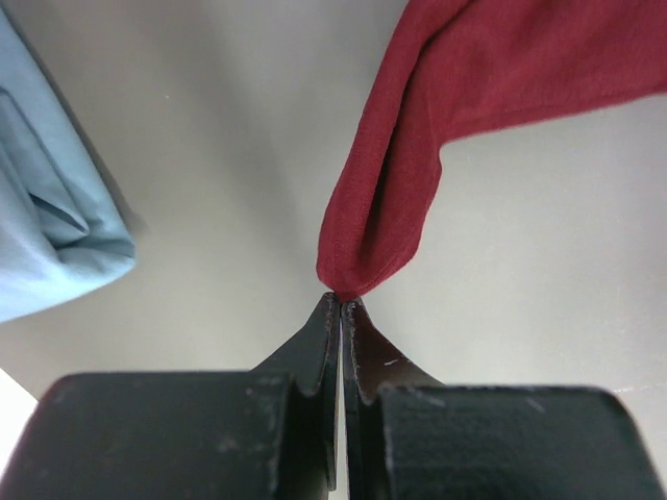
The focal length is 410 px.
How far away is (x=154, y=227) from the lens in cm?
21.9

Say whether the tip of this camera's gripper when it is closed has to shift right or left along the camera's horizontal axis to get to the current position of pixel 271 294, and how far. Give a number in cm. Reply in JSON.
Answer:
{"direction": "left", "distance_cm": 4.0}

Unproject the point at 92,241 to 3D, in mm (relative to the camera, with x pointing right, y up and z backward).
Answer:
(-118, 5, -192)

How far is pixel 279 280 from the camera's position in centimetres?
23.0

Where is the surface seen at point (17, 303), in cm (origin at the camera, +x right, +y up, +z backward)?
(-15.0, -2.5, -18.8)

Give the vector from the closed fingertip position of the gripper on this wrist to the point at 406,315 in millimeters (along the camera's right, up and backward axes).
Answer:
(38, -18, -85)

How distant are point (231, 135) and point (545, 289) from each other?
0.581 feet

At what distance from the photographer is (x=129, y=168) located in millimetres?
201

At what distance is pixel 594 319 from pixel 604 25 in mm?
149

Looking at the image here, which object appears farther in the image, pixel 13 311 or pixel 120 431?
pixel 13 311

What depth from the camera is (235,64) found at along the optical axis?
0.169 meters

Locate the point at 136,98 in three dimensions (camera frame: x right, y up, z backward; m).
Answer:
(-0.091, 0.068, -0.181)

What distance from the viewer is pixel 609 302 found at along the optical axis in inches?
8.47

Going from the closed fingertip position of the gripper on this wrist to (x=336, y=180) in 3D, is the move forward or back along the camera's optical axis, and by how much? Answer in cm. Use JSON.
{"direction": "forward", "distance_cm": 4.4}

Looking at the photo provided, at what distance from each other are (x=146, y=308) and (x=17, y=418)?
0.679 feet

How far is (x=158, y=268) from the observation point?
0.769 ft

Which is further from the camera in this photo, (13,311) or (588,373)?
(588,373)

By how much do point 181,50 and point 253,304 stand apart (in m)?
0.138

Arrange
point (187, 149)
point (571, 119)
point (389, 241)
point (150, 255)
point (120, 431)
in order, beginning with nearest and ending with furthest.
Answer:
point (120, 431) → point (389, 241) → point (571, 119) → point (187, 149) → point (150, 255)

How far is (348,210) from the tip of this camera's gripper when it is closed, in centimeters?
3.4

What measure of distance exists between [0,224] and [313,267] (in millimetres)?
137

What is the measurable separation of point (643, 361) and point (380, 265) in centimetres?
19.7

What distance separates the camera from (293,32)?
160mm

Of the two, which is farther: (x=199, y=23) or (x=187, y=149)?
(x=187, y=149)

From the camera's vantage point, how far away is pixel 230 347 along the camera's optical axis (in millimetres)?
265

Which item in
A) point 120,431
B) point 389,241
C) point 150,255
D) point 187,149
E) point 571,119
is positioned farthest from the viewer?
point 150,255

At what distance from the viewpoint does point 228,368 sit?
10.91 inches
